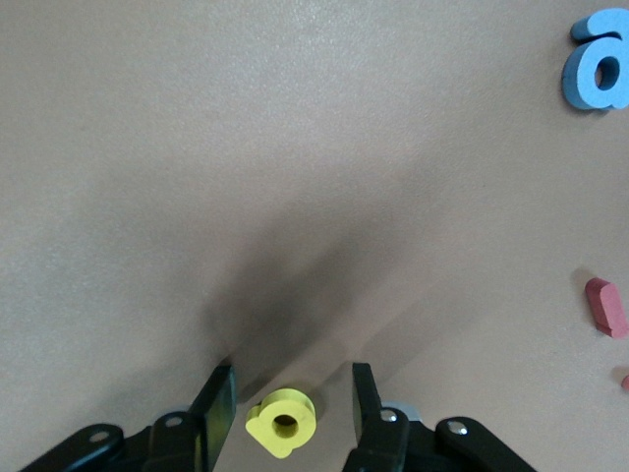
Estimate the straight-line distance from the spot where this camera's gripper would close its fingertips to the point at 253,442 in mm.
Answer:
30

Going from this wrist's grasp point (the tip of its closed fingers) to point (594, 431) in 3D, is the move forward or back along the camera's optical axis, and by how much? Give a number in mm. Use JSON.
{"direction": "forward", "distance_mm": 21}

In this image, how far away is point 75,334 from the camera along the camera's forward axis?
0.471 ft

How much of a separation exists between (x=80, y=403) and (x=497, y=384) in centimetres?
17.8

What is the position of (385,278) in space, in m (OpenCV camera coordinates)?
(0.028, 0.016, 0.154)

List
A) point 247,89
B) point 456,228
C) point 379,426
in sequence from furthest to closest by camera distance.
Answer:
point 456,228 > point 247,89 > point 379,426

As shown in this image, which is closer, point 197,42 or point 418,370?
point 197,42

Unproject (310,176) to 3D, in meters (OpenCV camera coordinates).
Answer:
(-0.003, -0.024, 0.141)

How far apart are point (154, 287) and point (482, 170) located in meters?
0.134

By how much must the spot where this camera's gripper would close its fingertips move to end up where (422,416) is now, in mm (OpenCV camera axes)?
(58, 17, 7)

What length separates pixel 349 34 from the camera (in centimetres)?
13.2

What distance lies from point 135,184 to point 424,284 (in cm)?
11.7

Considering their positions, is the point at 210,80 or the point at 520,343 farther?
the point at 520,343

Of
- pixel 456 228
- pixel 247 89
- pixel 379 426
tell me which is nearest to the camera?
pixel 379 426

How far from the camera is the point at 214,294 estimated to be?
147 millimetres

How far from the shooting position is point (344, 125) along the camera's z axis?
139 mm

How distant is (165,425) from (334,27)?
139 millimetres

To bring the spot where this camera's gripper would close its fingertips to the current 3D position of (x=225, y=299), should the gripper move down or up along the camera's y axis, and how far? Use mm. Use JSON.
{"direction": "up", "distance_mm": 39}

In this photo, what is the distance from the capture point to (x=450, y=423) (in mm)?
108

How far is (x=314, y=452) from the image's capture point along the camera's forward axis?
16.9 cm

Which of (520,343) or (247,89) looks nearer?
(247,89)

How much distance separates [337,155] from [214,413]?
100 millimetres

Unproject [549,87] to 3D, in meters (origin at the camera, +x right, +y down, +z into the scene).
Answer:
(0.089, -0.059, 0.145)

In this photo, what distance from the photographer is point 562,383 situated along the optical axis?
17.7 centimetres

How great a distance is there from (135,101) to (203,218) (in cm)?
4.6

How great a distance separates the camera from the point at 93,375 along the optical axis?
14.8 centimetres

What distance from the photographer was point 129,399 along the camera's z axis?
0.152 m
